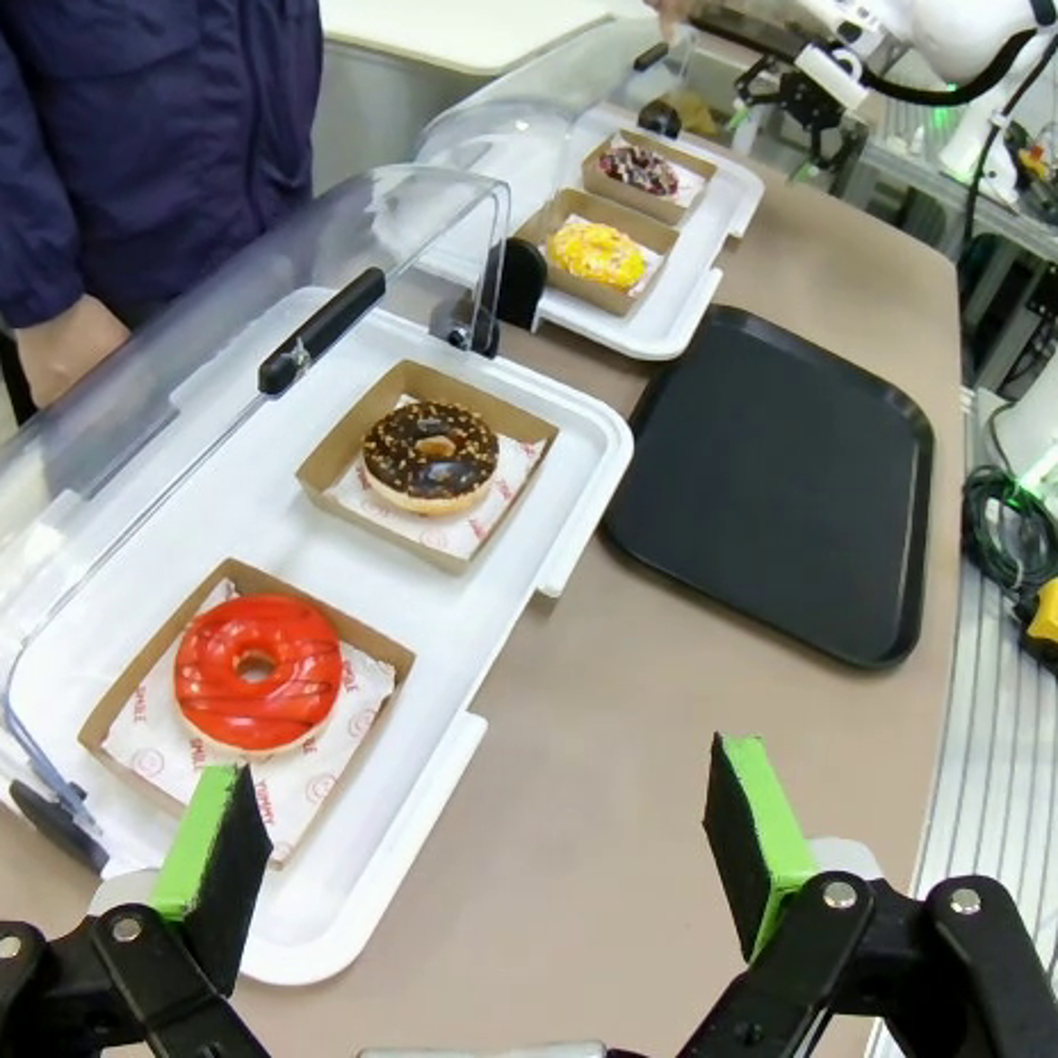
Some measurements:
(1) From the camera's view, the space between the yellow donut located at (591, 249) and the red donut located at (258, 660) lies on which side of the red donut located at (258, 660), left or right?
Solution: Right.
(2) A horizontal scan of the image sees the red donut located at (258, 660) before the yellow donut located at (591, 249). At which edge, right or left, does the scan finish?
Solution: Right.
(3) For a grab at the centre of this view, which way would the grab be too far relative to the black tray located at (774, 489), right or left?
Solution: Left.
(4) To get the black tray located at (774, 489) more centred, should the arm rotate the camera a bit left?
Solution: No.
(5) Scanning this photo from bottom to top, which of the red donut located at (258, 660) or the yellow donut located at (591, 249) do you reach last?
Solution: The yellow donut.
